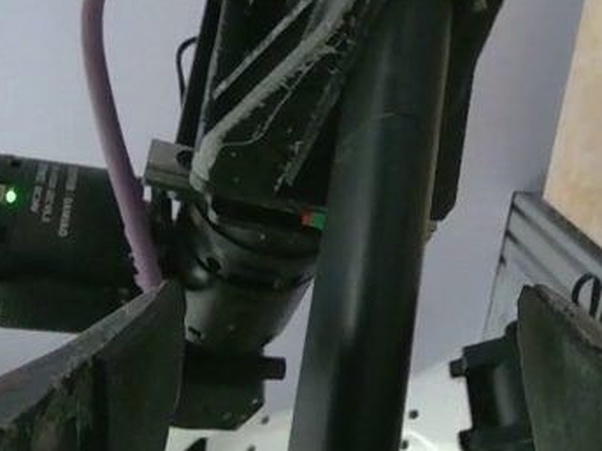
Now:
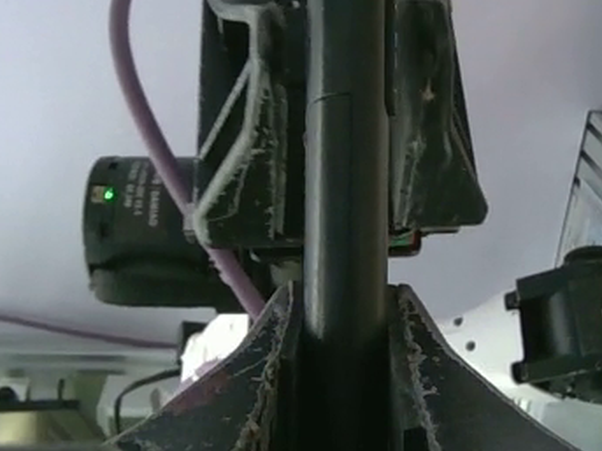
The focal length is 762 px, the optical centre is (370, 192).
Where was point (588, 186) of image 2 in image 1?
[514, 265]
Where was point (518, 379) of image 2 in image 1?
[465, 448]
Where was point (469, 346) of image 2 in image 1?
[413, 419]
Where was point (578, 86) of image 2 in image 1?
[503, 168]
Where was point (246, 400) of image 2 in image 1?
on the gripper
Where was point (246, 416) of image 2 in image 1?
on the gripper
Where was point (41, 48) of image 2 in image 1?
out of view
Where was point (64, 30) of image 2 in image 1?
out of view
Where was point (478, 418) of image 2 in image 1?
on the gripper
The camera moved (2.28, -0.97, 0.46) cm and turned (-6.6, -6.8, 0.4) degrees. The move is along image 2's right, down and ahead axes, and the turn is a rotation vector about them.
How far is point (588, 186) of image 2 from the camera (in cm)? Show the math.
Same point in image 1: (514, 265)
Lens distortion: small
With the camera's turn undone = (514, 265) rotated by (6.6, 6.8, -0.4) degrees = (610, 176)
Disparity in x = 610 - 588 = 22 px
Pixels from centre = 610 - 370 = 240 px
Depth = (focal length * move right - pixels from centre * move ahead) / disparity = (762 * 2.28 - 240 * 0.46) / 22 = (1737.36 - 110.4) / 22 = 1626.96 / 22 = 74.0 cm
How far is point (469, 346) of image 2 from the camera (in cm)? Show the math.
Same point in image 1: (413, 419)
Lens distortion: small
With the camera's turn undone = (413, 419) rotated by (6.6, 6.8, -0.4) degrees = (504, 328)
Disparity in x = 504 - 469 = 35 px
Pixels from centre = 504 - 370 = 134 px
Depth = (focal length * move right - pixels from centre * move ahead) / disparity = (762 * 2.28 - 134 * 0.46) / 35 = (1737.36 - 61.64) / 35 = 1675.72 / 35 = 47.9 cm
